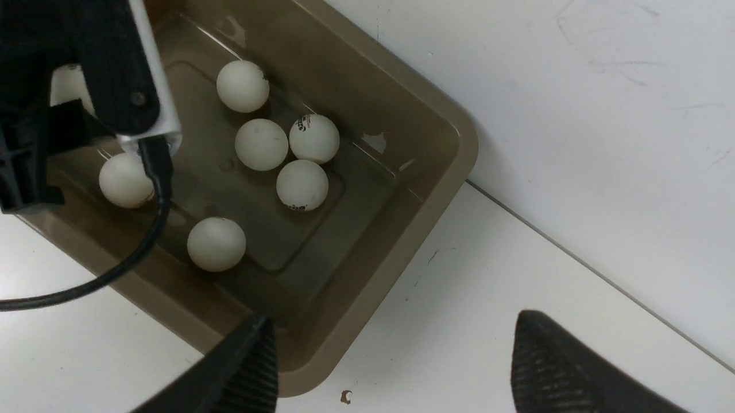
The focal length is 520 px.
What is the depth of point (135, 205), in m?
0.39
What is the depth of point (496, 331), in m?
0.43
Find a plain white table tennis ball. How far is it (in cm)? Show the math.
Location: (215, 242)
Opposite edges: (216, 217), (216, 271)
Span in pixels = 271 − 217 = 54 px
True span ≈ 3.9 cm
Distance = focal length × true span / span in pixels = 520 × 3.9 / 54 = 37.6 cm
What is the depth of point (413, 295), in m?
0.43
